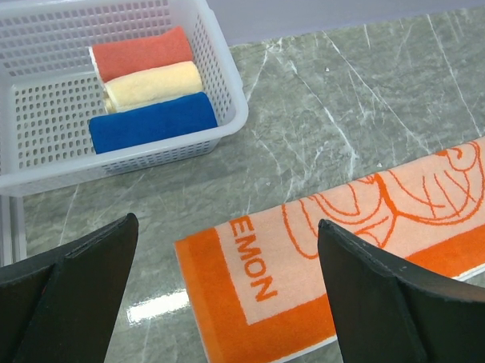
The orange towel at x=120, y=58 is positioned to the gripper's left.
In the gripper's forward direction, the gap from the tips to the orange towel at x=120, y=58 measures 32.9 cm.
